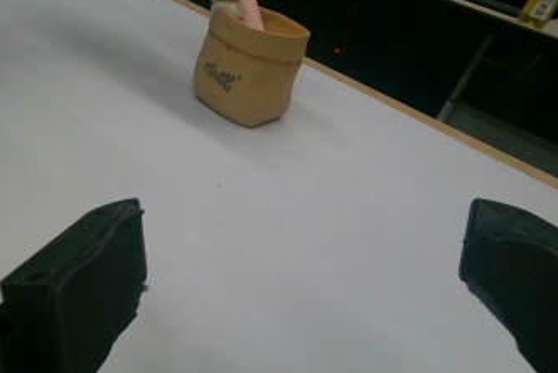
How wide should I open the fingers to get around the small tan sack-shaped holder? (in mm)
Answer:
78mm
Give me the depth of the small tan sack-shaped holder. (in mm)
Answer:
268mm
